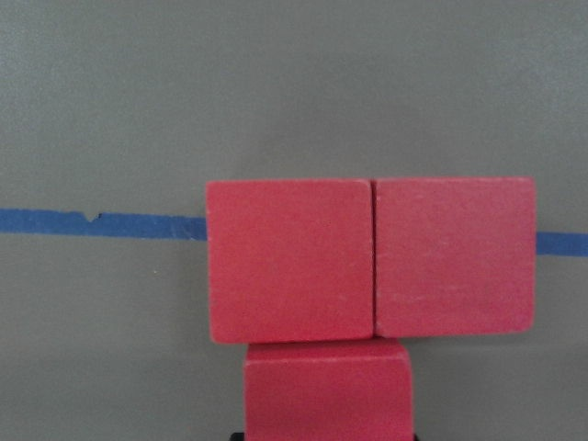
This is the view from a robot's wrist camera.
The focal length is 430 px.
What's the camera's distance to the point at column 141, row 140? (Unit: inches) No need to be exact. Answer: 7 inches
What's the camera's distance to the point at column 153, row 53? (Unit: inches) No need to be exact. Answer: 7 inches
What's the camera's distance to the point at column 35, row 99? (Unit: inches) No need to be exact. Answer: 7 inches
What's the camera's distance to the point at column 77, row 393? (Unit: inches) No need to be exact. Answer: 7 inches
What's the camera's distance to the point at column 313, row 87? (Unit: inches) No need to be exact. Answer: 7 inches
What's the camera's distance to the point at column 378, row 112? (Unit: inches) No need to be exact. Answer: 7 inches
